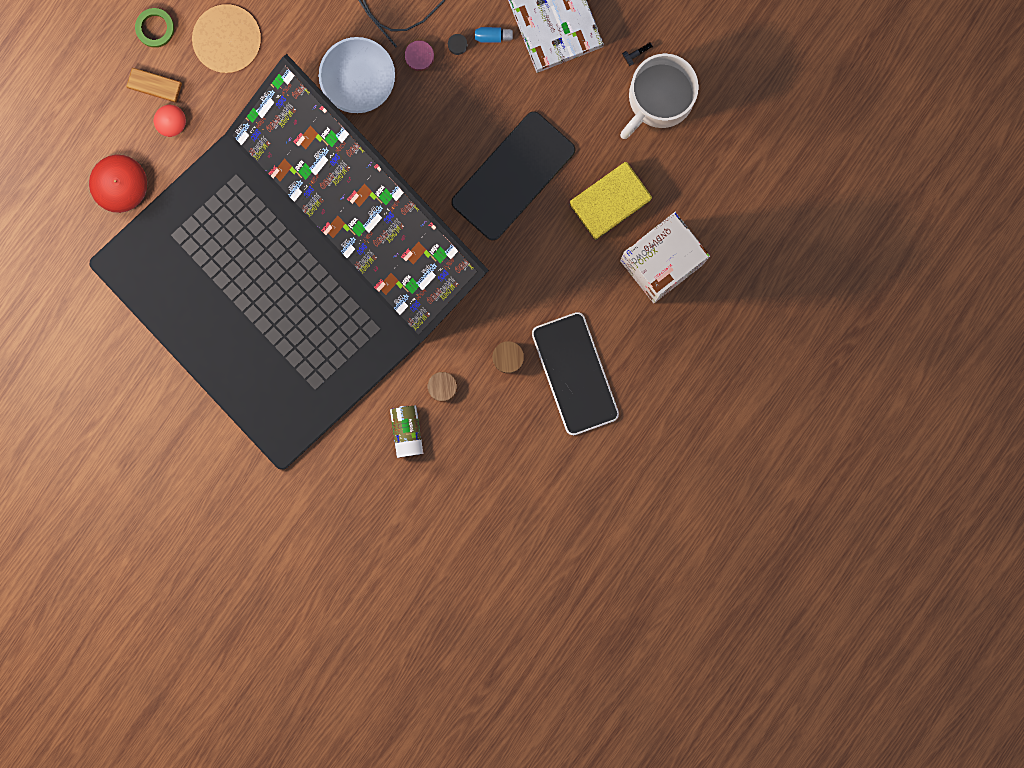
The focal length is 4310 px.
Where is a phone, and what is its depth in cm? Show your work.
Location: (575, 373)
Edges: (556, 320), (594, 427)
Apparent size = √((594 - 556)² + (427 - 320)²) = 114 px
Real size ≈ 14.2 cm
Distance = focal length × real size / apparent size = 4310 × 14.2 / 114 = 536.9 cm
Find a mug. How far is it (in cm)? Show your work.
Location: (661, 92)
Edges: (629, 92), (692, 105)
Apparent size = √((692 - 629)² + (105 - 92)²) = 64 px
Real size ≈ 8.1 cm
Distance = focal length × real size / apparent size = 4310 × 8.1 / 64 = 545.5 cm
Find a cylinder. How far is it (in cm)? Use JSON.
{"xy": [419, 55], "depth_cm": 535.1}
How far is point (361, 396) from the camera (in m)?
5.350
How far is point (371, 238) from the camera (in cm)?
528.2
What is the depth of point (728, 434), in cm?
536.0
